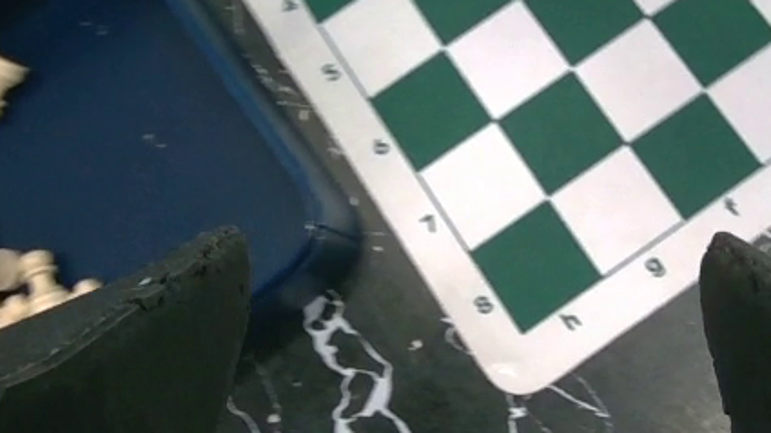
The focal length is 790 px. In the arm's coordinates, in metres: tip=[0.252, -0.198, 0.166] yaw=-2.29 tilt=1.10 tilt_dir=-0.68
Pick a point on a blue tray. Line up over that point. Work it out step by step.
Blue tray: pixel (144, 151)
Going straight down, the gripper lands at: (507, 289)
Gap right in the picture ≈ -0.149 m
Gap up in the picture ≈ 0.056 m
Picture right, in the arm's axes = (cos(yaw), sin(yaw)) = (cos(-2.29), sin(-2.29)) = (-0.659, -0.752)
Picture up, in the arm's axes = (-sin(yaw), cos(yaw)) = (0.752, -0.659)
Move = gap right × picture right + gap up × picture up = -0.149 × (-0.659, -0.752) + 0.056 × (0.752, -0.659) = (0.140, 0.075) m
New position = tip + move = (0.252, -0.198) + (0.140, 0.075) = (0.392, -0.123) m
Distance to move = √(0.140² + 0.075²) = 0.159 m
Lined up before the move (within 0.02 m)? 0.159 ≥ 0.02, so no
